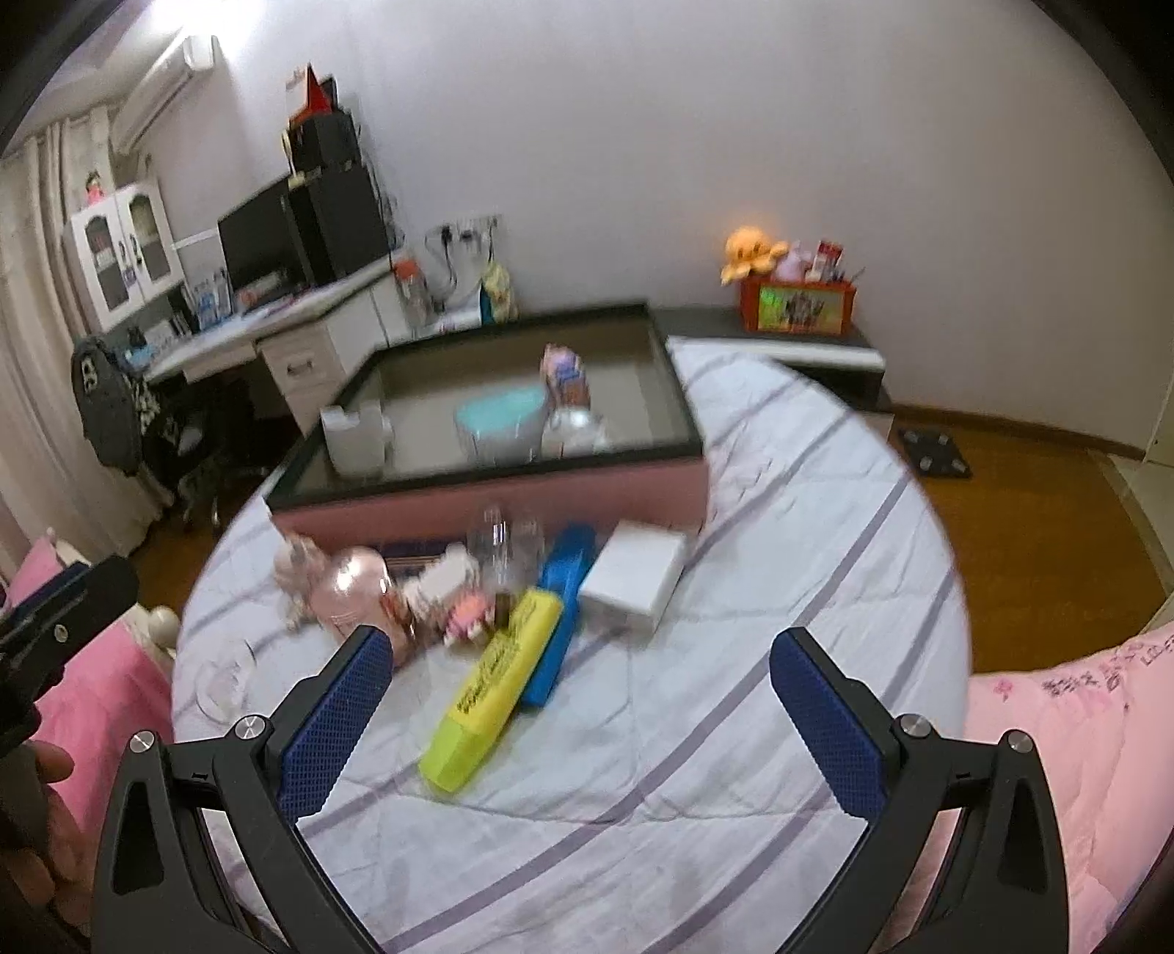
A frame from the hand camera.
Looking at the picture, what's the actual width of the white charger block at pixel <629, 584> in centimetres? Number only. 4.0
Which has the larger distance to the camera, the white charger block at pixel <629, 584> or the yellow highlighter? white charger block
